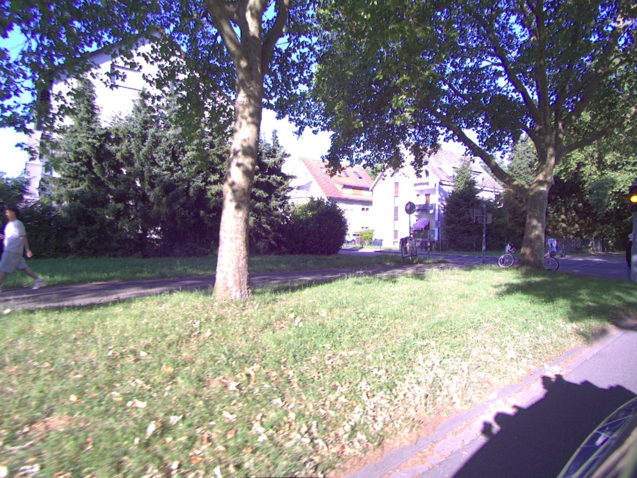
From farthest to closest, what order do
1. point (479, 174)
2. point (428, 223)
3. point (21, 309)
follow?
1. point (479, 174)
2. point (428, 223)
3. point (21, 309)

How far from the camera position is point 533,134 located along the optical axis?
17330 millimetres

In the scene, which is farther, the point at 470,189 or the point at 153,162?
the point at 470,189

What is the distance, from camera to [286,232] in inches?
997

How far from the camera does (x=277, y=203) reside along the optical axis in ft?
81.6

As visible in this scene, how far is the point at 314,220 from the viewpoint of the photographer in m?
26.0

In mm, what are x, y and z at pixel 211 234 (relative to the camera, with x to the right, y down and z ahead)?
(-6135, -233, 22129)

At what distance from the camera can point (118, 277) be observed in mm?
9588

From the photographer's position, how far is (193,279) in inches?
395

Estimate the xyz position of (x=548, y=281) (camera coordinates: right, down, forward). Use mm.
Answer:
(6305, 1109, 11420)

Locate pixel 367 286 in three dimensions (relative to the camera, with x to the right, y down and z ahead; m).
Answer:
(1.12, 1.07, 9.36)

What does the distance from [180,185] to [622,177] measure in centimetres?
3702

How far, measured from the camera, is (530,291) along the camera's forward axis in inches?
365

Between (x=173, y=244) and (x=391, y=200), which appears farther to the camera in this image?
(x=391, y=200)

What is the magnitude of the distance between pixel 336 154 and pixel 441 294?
37.9 ft

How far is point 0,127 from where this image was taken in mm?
7770

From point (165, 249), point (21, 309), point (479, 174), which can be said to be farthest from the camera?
point (479, 174)

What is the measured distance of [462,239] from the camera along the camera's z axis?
39724 mm

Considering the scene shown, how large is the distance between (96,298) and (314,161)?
57.4m

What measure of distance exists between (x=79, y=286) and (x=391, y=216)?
43.3 metres

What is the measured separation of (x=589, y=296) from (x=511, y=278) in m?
2.77

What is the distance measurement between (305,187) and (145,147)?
39427mm
